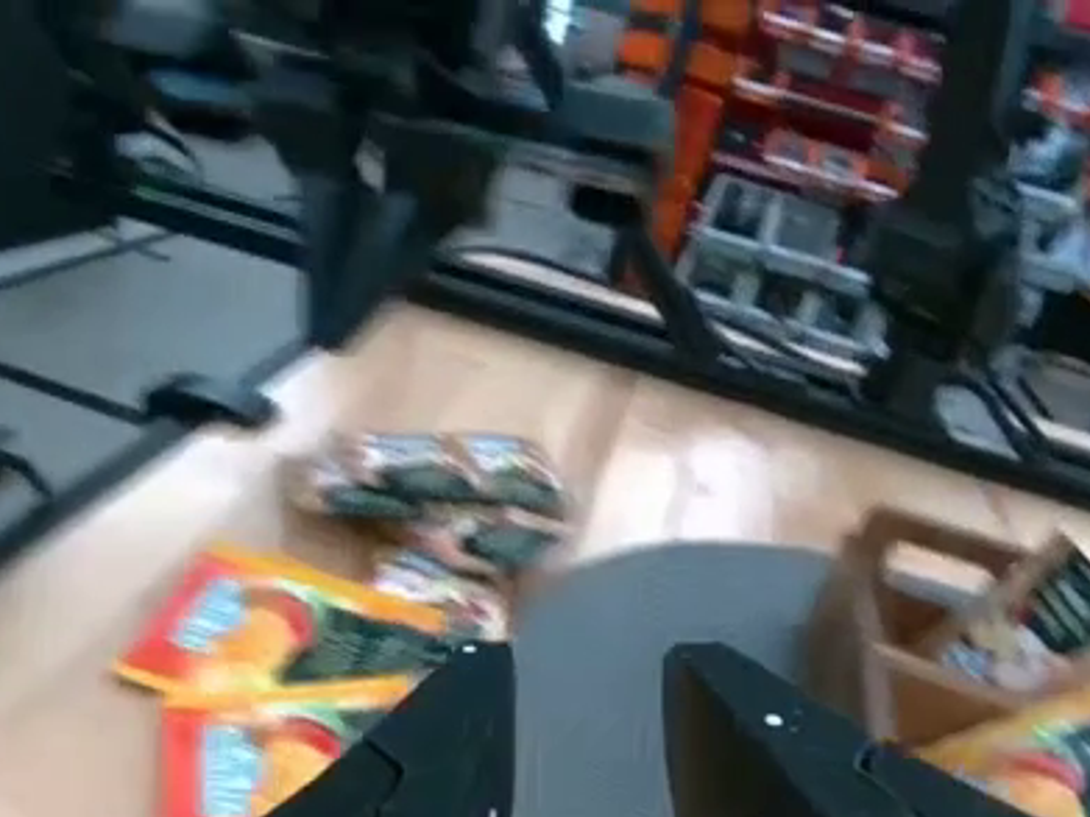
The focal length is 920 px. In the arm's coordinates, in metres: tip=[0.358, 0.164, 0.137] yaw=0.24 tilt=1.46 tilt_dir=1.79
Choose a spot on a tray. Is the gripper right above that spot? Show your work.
Tray: pixel (921, 695)
Spot straight below the gripper: below the picture
Gap right in the picture ≈ 0.151 m
Gap up in the picture ≈ 0.154 m
Picture right, in the arm's axes = (cos(yaw), sin(yaw)) = (cos(0.24), sin(0.24)) = (0.971, 0.238)
Picture up, in the arm's axes = (-sin(yaw), cos(yaw)) = (-0.238, 0.971)
Move = gap right · picture right + gap up · picture up = 0.151 · (0.971, 0.238) + 0.154 · (-0.238, 0.971) = (0.110, 0.185) m
Goal = tip + move = (0.358, 0.164) + (0.110, 0.185) = (0.468, 0.349) m
Length of the move = √(0.110² + 0.185²) = 0.215 m
Lined up (within 0.02 m)? 0.215 ≥ 0.02, so no
